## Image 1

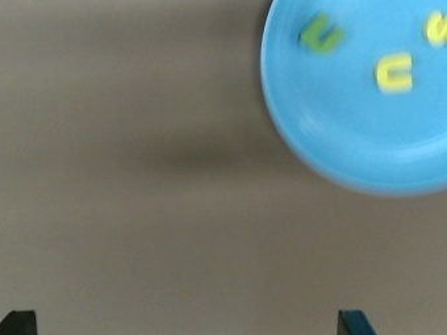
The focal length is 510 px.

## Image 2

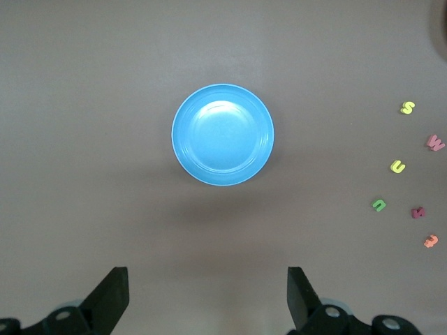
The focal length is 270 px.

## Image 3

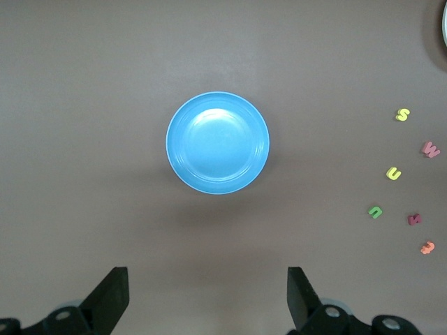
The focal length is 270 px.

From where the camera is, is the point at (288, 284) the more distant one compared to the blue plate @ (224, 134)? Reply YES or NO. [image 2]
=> NO
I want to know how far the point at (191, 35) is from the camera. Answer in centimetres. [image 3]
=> 49.9
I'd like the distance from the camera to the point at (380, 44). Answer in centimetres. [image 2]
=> 52.3
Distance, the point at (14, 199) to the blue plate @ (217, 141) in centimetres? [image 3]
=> 42.6
